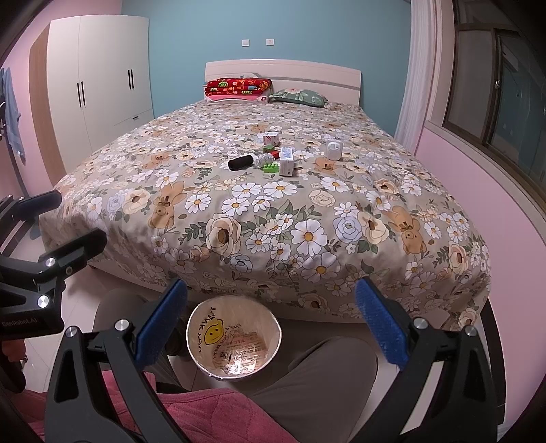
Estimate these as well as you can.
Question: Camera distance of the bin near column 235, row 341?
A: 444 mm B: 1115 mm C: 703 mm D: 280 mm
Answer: C

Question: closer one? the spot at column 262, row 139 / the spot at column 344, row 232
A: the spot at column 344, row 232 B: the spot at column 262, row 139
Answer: A

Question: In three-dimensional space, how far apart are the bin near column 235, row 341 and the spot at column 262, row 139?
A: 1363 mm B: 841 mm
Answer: B

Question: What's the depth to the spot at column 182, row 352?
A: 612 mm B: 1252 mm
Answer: A

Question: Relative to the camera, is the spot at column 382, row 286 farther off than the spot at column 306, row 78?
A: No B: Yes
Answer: A

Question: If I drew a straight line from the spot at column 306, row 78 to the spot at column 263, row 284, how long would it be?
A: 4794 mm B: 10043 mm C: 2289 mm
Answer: C

